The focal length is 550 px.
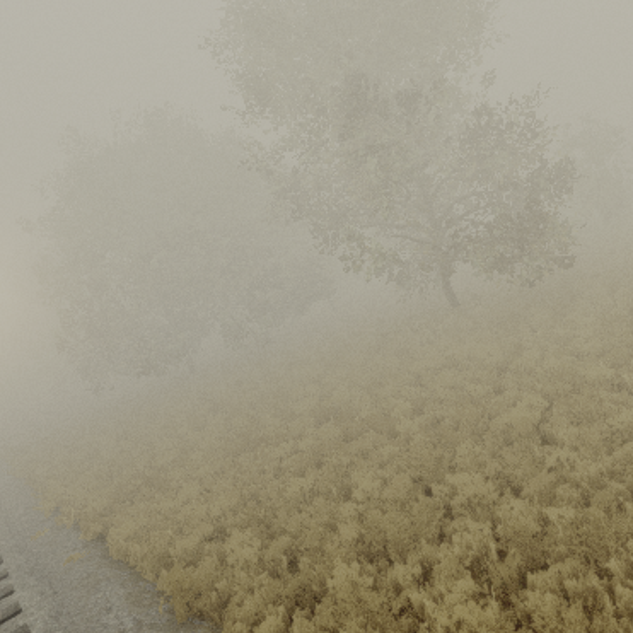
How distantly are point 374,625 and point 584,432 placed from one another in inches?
165

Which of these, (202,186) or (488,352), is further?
(202,186)

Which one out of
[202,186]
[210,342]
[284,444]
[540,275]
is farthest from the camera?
[210,342]

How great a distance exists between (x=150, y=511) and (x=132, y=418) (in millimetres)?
16704

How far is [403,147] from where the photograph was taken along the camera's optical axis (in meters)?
17.5

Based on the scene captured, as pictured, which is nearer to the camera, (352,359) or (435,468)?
(435,468)

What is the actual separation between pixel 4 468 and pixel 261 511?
77.3 ft

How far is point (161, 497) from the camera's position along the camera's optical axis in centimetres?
1429

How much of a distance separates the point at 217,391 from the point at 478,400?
1637 cm

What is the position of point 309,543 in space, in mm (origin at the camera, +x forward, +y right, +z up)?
(8625, -96, -3494)

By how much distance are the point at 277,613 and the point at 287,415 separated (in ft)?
32.1

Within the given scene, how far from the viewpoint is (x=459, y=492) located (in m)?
8.00

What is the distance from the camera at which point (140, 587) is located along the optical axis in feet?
31.2

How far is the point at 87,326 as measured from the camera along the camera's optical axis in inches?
1315

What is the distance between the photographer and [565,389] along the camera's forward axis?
9768 mm

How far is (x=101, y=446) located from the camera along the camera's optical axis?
24.8 m

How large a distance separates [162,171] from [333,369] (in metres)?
21.9

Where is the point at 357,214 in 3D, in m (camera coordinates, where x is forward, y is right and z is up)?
(24.07, 1.84, 4.60)

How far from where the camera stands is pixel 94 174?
34.5m

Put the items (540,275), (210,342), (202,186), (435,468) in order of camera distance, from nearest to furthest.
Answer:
1. (435,468)
2. (540,275)
3. (202,186)
4. (210,342)

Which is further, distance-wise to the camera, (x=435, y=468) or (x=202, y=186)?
(x=202, y=186)
